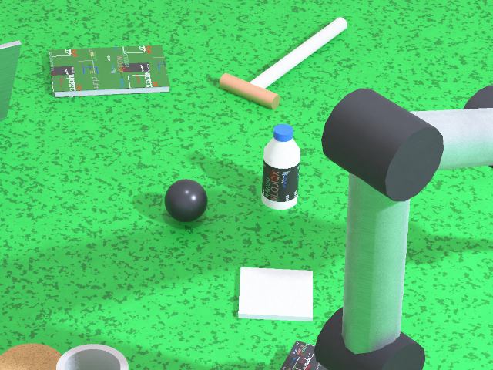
Query: Estimate the distance between the camera and the hammer at <280, 68>. Report lengths in m. Number only.
Result: 3.01
Query: Can you tell how far the ball at <186, 200> is from the camera? Report lengths in m. Number only.
Result: 2.63
Query: I want to know how far the book at <108, 71> is from the camera. Report lengths in m. Number only.
Result: 3.00
